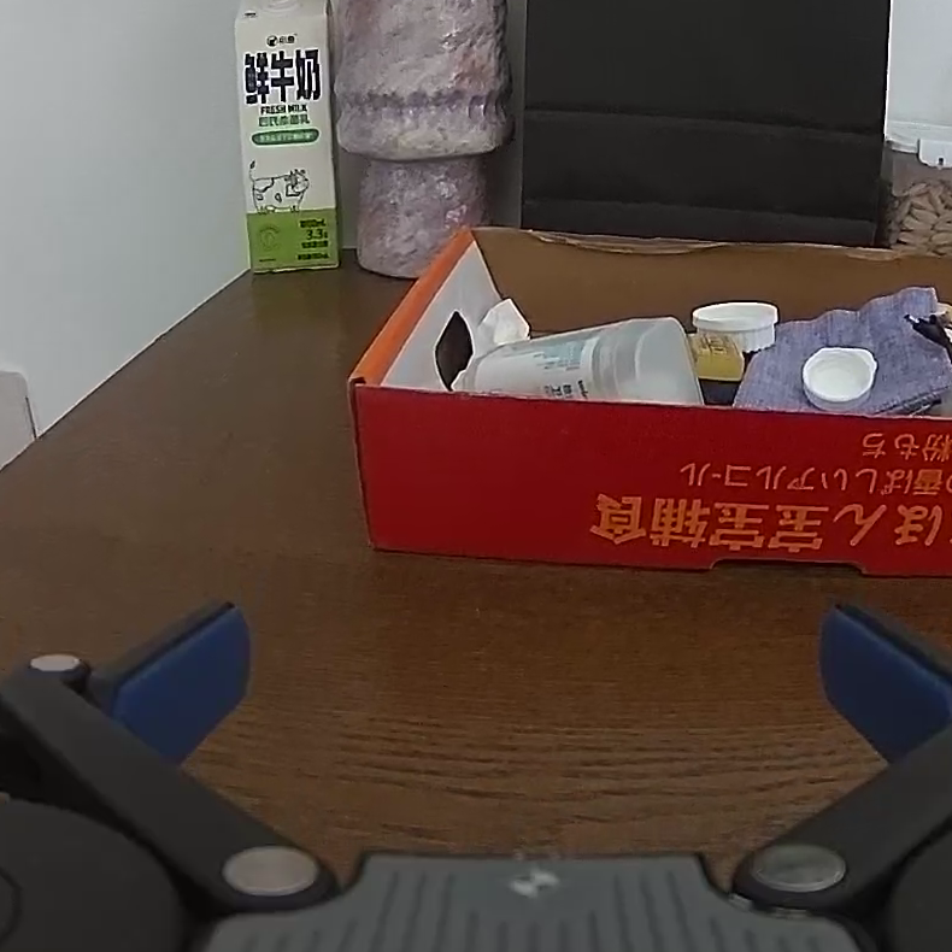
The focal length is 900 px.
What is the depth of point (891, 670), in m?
0.110
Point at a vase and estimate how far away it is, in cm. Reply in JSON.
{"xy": [421, 22], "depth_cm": 58.3}
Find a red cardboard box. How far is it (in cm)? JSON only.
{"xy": [460, 474], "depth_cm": 32.4}
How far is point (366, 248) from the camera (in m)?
0.683
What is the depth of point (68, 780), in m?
0.070
